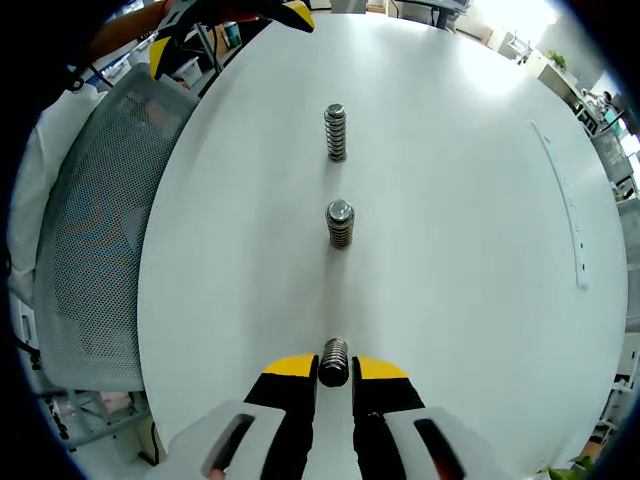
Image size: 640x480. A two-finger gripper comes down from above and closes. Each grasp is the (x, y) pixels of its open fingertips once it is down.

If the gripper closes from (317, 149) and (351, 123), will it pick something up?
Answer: Yes

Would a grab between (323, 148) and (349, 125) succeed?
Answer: Yes

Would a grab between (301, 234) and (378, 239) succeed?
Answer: Yes

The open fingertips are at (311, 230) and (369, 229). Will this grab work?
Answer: Yes

